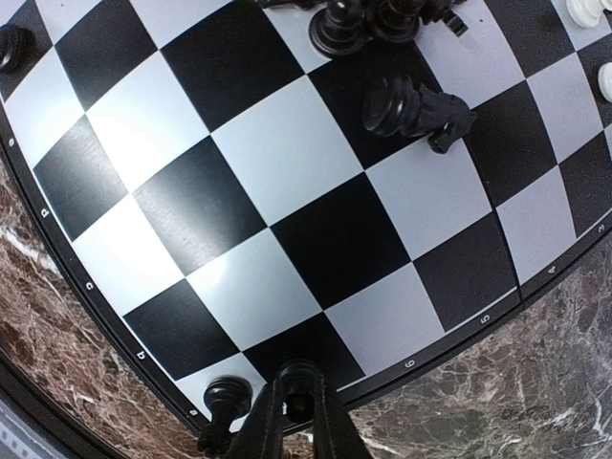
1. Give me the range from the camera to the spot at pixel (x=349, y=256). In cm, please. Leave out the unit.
9.6
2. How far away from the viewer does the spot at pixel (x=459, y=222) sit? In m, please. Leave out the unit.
0.093
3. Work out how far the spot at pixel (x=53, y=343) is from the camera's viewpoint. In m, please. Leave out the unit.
0.127
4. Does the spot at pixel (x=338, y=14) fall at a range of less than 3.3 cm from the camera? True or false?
false
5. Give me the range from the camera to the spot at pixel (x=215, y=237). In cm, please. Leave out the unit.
9.5
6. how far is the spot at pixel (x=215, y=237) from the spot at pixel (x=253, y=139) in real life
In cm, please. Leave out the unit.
3.1
